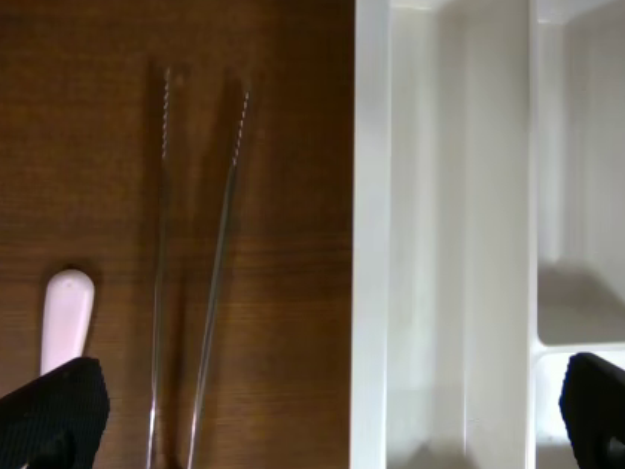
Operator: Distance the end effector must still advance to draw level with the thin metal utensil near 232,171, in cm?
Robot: 17.3 cm
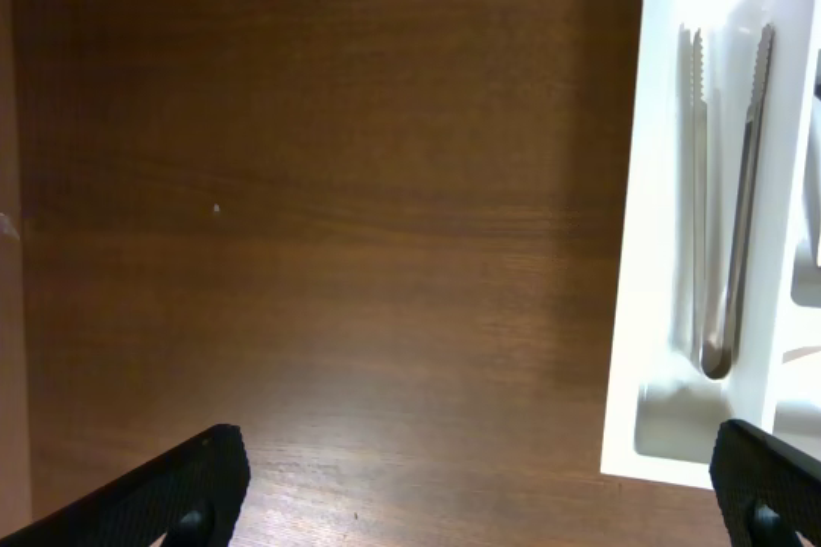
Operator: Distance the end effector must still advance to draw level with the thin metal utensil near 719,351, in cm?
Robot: 20.7 cm
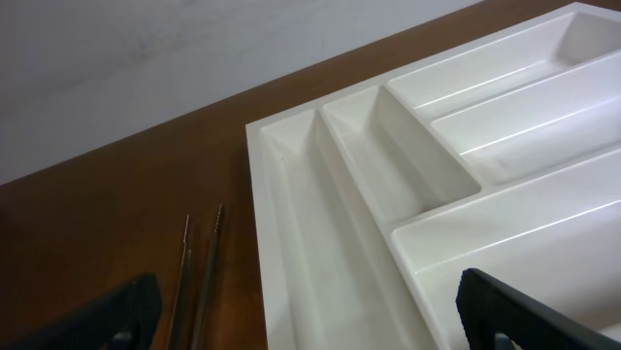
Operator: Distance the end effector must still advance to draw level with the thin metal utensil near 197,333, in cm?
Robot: 10.5 cm
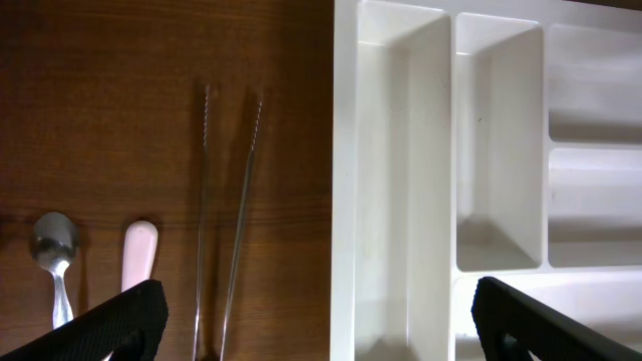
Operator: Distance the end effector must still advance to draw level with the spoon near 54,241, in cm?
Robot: 11.7 cm
